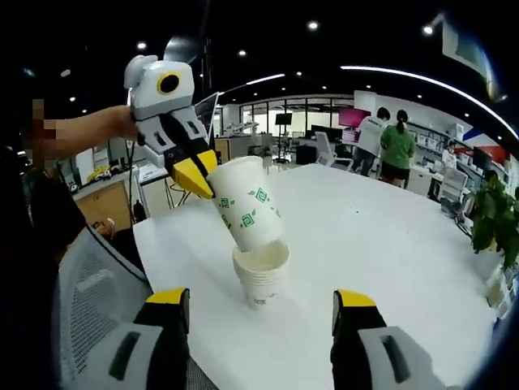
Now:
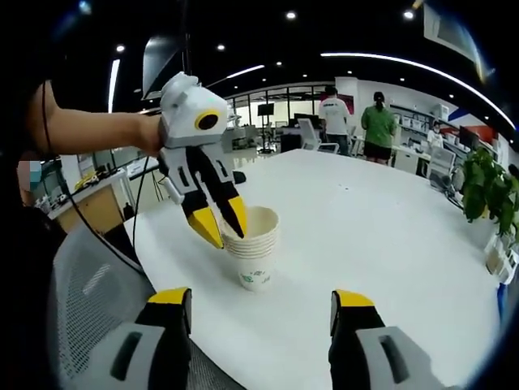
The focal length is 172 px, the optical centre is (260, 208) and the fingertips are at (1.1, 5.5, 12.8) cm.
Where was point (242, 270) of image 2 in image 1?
[249, 293]
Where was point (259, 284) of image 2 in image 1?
[264, 307]
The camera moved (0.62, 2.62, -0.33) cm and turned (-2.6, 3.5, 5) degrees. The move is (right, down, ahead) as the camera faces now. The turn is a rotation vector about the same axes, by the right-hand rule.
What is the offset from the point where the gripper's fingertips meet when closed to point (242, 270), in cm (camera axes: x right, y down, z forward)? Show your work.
Match in image 1: (249, 293)
Lens distortion: too large to triangulate
Depth by eye ≈ 21.5 cm
Right of the camera ≈ -2.3 cm
Down from the camera ≈ 8.1 cm
Offset = (right, down, depth) - fingertips = (-2.3, 8.1, 21.5) - (1.1, 5.5, 12.8) = (-3.4, 2.6, 8.7) cm
If I closed now, would that point be between the fingertips? no
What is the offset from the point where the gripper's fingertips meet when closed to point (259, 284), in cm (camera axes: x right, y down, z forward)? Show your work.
Match in image 1: (264, 307)
Lens distortion: too large to triangulate
Depth by eye ≈ 23.1 cm
Right of the camera ≈ -0.1 cm
Down from the camera ≈ 11.0 cm
Offset = (right, down, depth) - fingertips = (-0.1, 11.0, 23.1) - (1.1, 5.5, 12.8) = (-1.2, 5.5, 10.3) cm
If I closed now, would that point be between the fingertips? no
